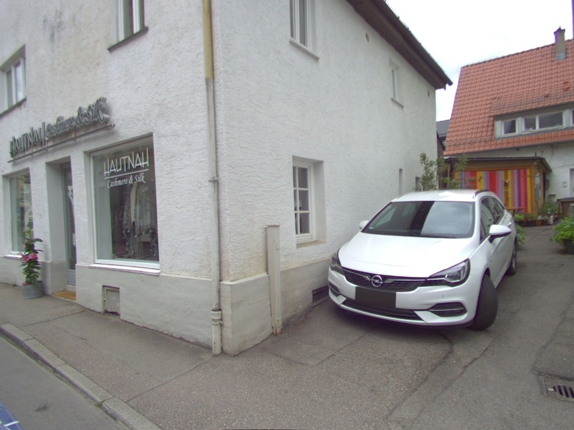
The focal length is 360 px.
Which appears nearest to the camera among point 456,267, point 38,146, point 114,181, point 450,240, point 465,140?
point 456,267

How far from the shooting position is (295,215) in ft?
15.0

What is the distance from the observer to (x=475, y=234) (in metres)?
4.30

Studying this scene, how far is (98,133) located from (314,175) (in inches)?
123

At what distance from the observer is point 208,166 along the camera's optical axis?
372 cm

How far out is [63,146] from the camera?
5467mm

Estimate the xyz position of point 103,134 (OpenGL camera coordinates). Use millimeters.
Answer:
(-2518, 1067, -4754)

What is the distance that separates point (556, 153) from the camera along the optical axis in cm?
1678

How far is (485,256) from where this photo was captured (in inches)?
160

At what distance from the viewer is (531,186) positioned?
486 inches

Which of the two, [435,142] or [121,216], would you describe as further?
[435,142]

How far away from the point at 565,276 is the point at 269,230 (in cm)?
476

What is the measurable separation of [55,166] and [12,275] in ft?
8.65

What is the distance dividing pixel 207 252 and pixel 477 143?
1550 centimetres

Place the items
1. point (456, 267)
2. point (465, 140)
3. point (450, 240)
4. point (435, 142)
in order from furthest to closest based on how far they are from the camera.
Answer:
point (465, 140) > point (435, 142) > point (450, 240) > point (456, 267)

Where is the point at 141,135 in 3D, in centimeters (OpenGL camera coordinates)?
(-186, 99, -446)

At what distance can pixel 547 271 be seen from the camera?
6.09 meters

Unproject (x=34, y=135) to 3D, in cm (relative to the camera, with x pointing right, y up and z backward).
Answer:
(-452, 138, -613)

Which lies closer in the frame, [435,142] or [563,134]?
[435,142]

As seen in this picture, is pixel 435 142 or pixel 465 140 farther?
pixel 465 140

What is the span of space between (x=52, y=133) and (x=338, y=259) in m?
4.86

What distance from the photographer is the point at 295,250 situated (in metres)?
4.50

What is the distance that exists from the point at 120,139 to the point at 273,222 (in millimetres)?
2463
